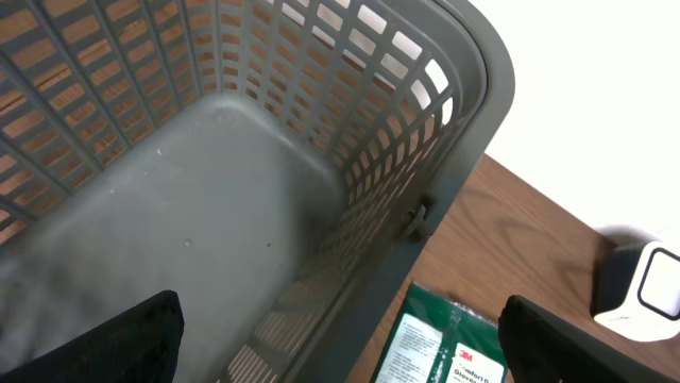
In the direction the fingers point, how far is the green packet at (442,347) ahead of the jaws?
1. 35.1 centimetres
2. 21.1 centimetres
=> 2
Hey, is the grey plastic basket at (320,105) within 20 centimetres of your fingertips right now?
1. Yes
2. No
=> 2
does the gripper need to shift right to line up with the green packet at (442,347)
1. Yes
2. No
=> 1
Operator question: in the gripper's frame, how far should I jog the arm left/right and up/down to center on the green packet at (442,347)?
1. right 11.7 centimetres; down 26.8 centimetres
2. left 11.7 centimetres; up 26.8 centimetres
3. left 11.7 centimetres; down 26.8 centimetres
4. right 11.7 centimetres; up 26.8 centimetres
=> 1
